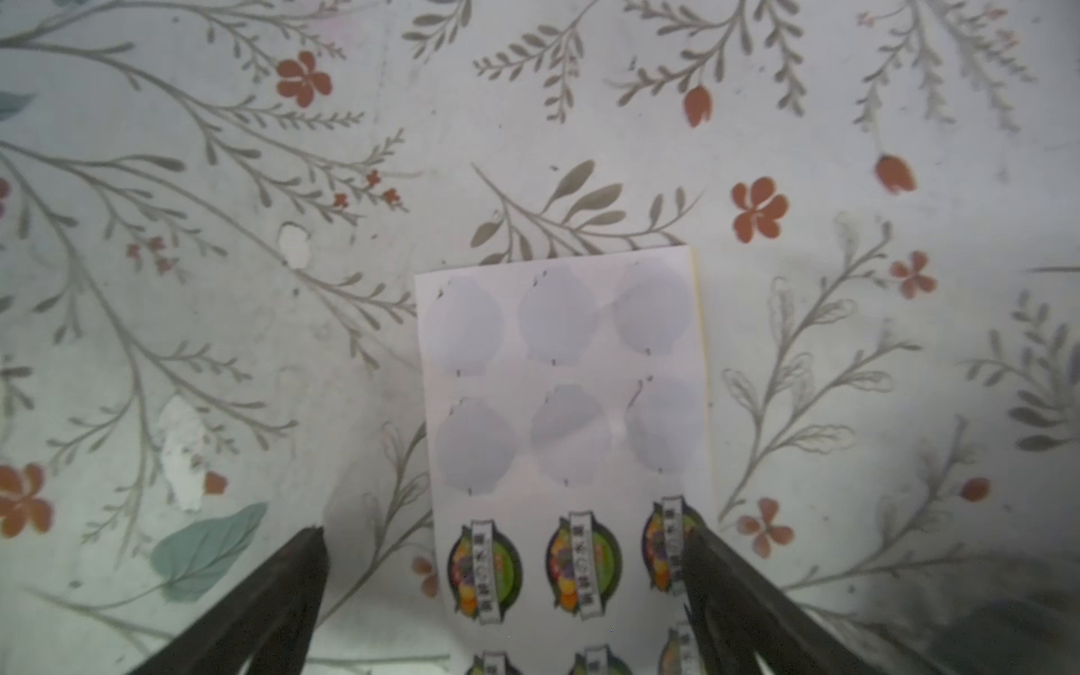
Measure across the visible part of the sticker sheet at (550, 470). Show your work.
True size: about 7.0 cm
Edges: (431, 480), (709, 458)
Size in pixels = sqrt((709 - 431)^2 + (480 - 458)^2) = 279 px
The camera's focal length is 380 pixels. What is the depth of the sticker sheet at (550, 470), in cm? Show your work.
Depth = focal length * true size / size in pixels = 380 * 7.0 / 279 = 9.5 cm
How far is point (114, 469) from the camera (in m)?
0.096
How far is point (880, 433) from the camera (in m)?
0.094
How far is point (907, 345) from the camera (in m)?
0.095
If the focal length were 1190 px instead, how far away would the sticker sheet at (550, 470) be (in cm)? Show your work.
Depth = focal length * true size / size in pixels = 1190 * 7.0 / 279 = 29.9 cm
